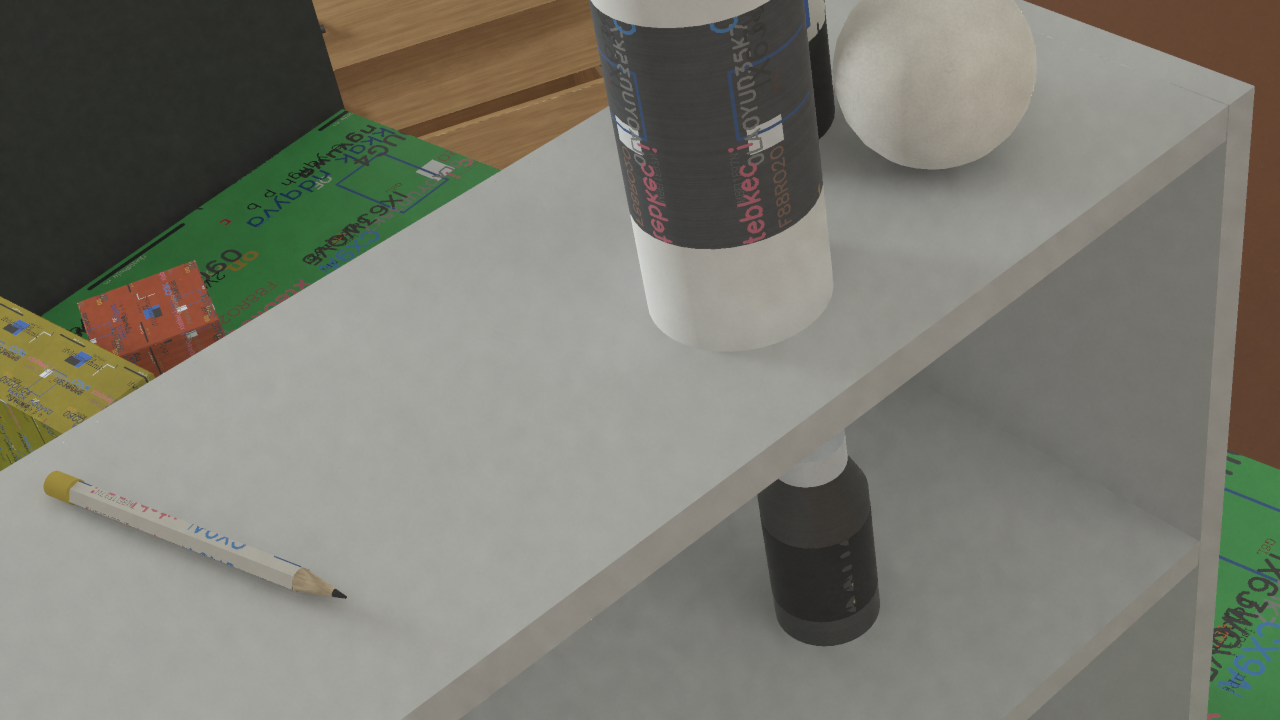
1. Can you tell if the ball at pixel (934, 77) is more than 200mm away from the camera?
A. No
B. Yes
B
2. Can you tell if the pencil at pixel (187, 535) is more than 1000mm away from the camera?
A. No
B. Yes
A
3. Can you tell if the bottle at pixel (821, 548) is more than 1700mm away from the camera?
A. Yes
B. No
B
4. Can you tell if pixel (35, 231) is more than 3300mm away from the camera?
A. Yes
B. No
B
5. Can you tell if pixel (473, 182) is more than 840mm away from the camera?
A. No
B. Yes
B
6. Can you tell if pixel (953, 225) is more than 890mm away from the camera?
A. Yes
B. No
B
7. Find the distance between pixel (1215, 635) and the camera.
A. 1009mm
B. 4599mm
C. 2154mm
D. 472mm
A
